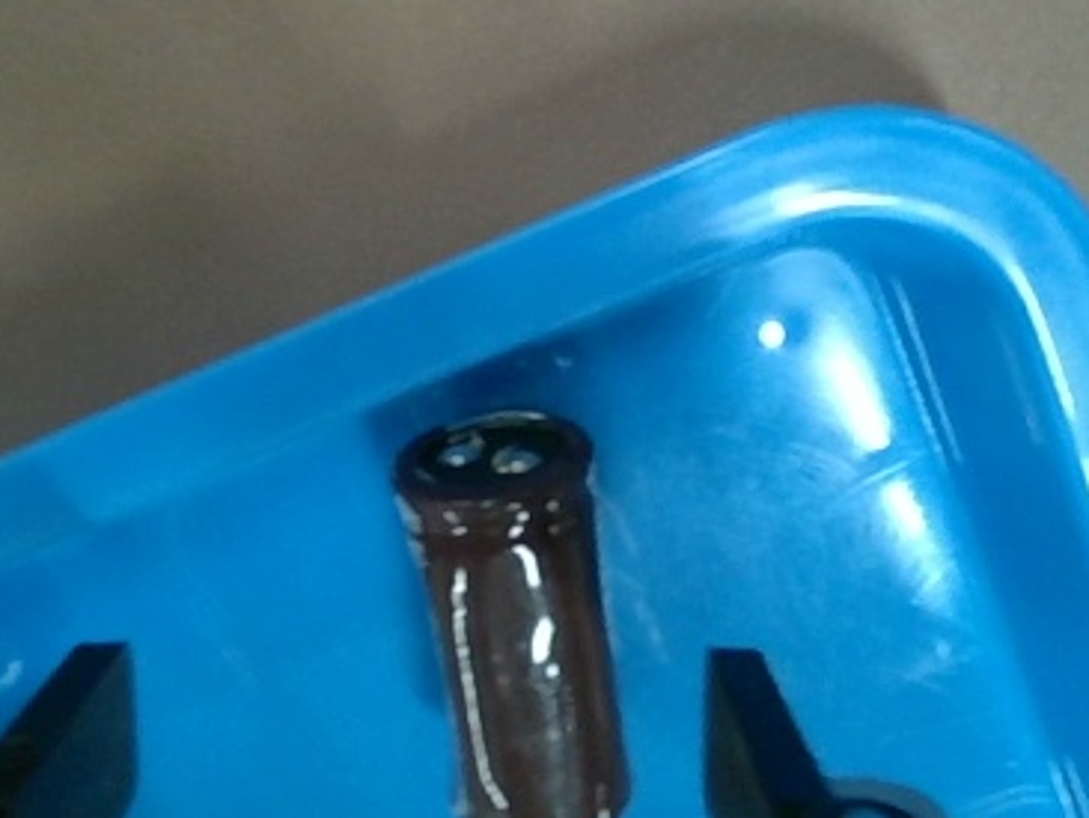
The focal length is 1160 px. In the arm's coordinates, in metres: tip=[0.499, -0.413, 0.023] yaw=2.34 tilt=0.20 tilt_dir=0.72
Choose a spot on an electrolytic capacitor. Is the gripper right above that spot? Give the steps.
Electrolytic capacitor: at (516, 655)
Going straight down, the gripper lands at: (428, 616)
Offset right in the image ≈ 0.015 m
Offset up in the image ≈ 0.009 m, after correcting for the viewing angle (in raw pixels, the point is below the landing spot)
Image right, in the arm's axes = (cos(yaw), sin(yaw)) = (cos(2.34), sin(2.34)) = (-0.696, 0.718)
Image up, in the arm's axes = (-sin(yaw), cos(yaw)) = (-0.718, -0.696)
Move = offset right × image right + offset up × image up = 0.015 × (-0.696, 0.718) + 0.009 × (-0.718, -0.696) = (-0.017, 0.005) m
Goal = tip + move = (0.499, -0.413) + (-0.017, 0.005) = (0.482, -0.408) m
Length of the move = √((-0.017)² + 0.005²) = 0.018 m
Lined up (within 0.02 m)? 0.018 < 0.02, so yes
